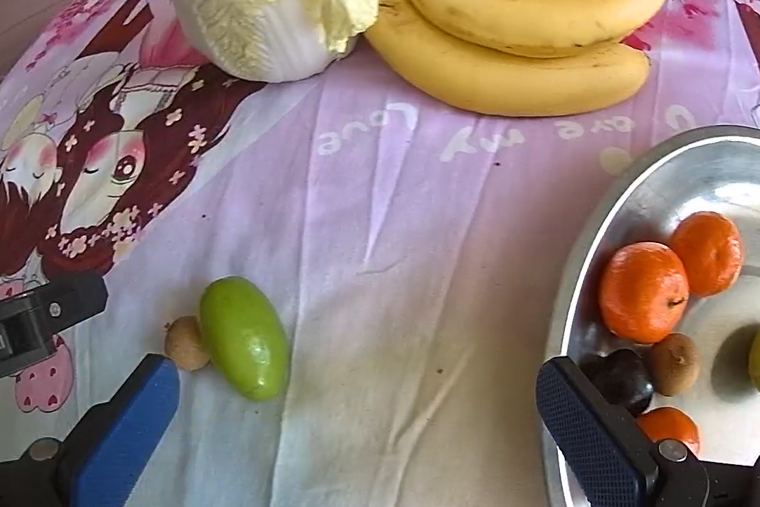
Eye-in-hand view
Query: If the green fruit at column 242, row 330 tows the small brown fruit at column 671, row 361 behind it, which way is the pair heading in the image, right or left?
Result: left
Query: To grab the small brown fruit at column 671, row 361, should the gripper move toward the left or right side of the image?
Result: right
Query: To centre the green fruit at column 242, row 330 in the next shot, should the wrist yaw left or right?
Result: left
